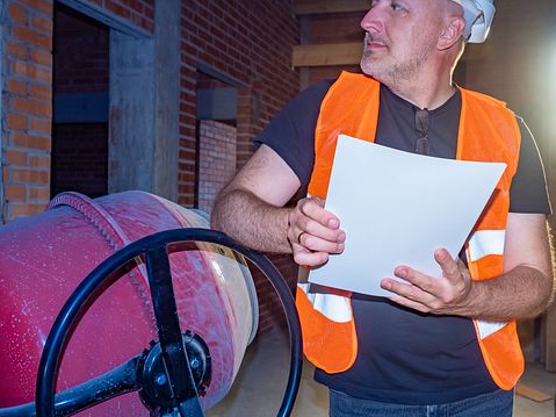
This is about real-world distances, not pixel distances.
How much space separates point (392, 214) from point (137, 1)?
3.61 m

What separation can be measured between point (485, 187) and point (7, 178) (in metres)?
2.62

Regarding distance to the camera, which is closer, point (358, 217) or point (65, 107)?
point (358, 217)

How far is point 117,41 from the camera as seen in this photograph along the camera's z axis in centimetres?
432

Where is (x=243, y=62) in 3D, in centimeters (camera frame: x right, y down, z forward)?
(-36, -152, 587)

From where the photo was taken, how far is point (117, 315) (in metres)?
1.08

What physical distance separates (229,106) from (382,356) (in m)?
5.01

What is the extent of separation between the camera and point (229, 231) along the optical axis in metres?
1.27

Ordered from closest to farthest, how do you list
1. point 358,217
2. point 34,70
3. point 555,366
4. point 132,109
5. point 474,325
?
1. point 358,217
2. point 474,325
3. point 34,70
4. point 132,109
5. point 555,366

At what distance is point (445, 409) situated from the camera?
1434mm

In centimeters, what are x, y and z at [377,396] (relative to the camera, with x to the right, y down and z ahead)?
(25, 47, 142)

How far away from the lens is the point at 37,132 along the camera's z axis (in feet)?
10.2

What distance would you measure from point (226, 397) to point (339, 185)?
3.82m

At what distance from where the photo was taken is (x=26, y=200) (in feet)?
10.0

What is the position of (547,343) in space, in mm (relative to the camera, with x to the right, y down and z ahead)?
(2621, 1310, 5422)

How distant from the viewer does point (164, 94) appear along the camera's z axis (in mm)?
4353

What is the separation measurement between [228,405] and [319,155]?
11.2ft

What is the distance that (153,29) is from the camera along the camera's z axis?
4.25 metres

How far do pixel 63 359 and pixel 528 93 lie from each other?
633 centimetres

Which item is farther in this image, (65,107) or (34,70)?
(65,107)

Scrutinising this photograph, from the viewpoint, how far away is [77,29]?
7.66 metres

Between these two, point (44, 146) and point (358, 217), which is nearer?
point (358, 217)

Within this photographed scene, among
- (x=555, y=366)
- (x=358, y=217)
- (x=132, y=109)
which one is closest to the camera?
(x=358, y=217)
